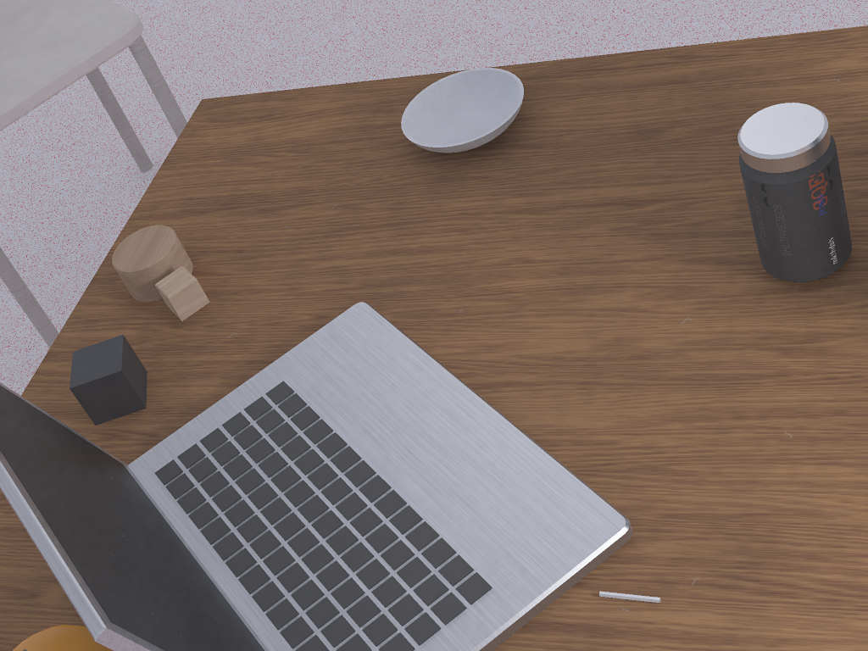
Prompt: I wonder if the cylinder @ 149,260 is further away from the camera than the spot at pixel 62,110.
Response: No.

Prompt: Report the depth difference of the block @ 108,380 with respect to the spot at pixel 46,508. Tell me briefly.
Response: Roughly 301 mm farther from the camera.

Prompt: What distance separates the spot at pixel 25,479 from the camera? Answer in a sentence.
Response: The spot at pixel 25,479 sits about 766 mm away.

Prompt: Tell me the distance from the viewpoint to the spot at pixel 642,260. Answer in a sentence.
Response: I'd estimate 1014 mm.

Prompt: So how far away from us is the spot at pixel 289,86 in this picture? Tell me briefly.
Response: 2943 mm from the camera.

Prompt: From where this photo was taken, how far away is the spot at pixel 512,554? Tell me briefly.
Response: About 846 mm.

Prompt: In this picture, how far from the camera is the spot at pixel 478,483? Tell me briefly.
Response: Roughly 895 mm from the viewpoint.

